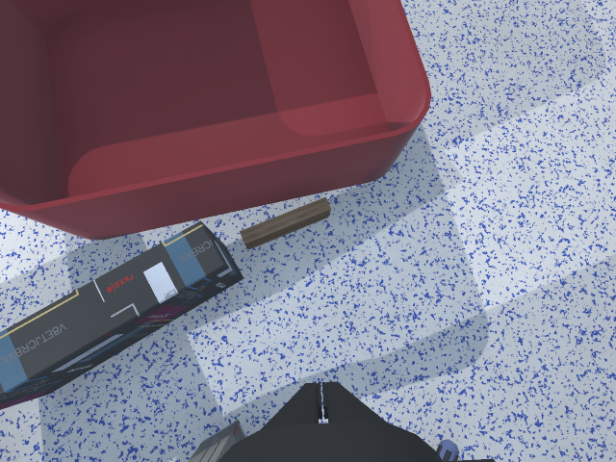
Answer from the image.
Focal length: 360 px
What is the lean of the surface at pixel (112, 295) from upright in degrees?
90
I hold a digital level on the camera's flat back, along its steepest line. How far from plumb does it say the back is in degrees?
77
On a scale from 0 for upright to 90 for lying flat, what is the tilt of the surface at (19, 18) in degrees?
0
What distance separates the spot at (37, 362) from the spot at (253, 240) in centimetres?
13.0
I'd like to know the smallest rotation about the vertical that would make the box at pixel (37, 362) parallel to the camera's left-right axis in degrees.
32
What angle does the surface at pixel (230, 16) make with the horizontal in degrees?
0
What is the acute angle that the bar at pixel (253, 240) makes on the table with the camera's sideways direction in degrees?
23
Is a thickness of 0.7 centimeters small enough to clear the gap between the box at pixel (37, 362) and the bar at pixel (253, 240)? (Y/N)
Y
